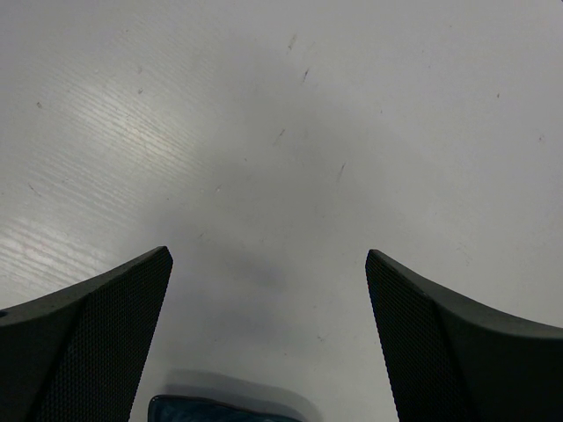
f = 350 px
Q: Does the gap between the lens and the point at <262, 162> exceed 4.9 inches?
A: Yes.
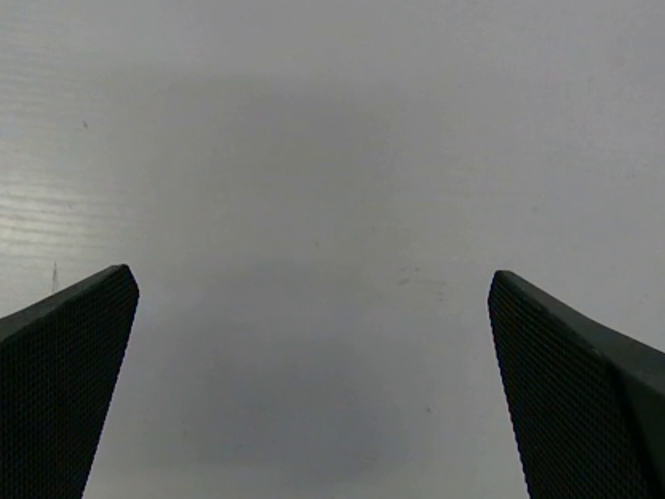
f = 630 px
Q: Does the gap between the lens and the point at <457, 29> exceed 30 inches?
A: No.
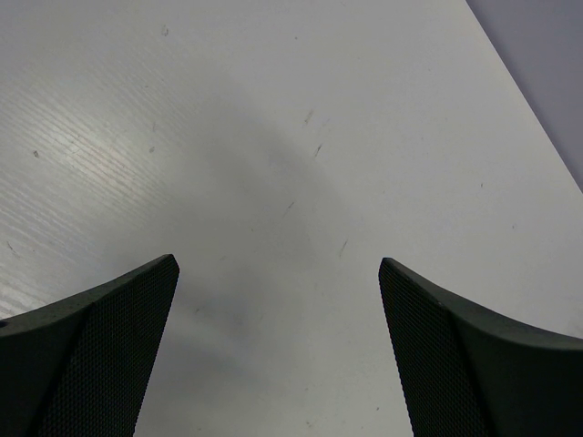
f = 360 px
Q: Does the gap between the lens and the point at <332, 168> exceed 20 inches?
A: No.
